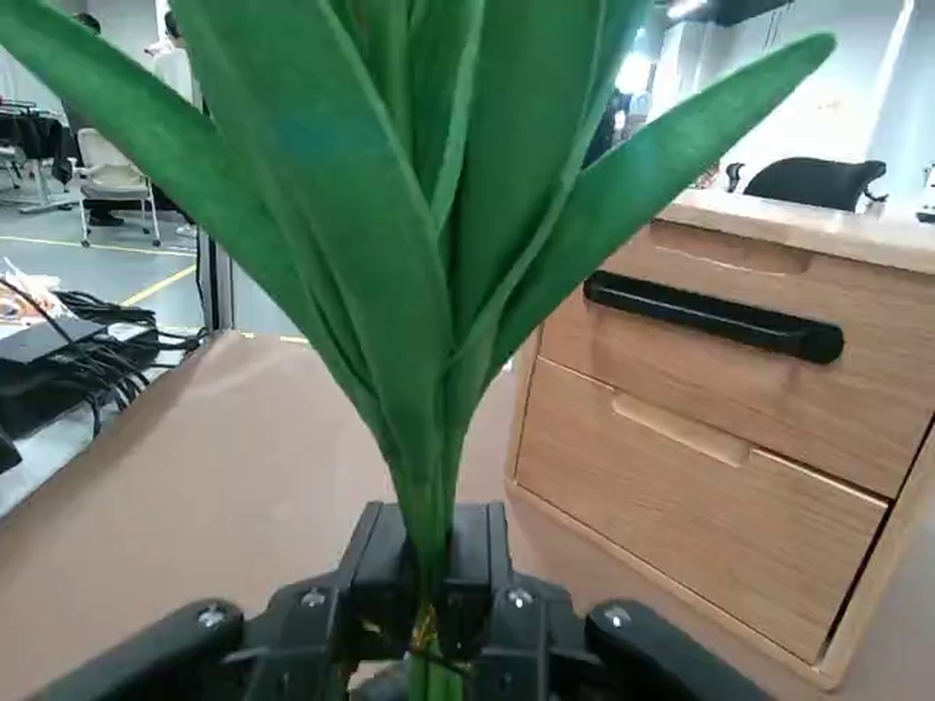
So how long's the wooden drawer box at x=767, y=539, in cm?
roughly 29.8 cm
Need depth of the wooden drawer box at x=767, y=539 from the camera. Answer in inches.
roughly 17.2 in
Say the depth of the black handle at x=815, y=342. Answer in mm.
roughly 380 mm
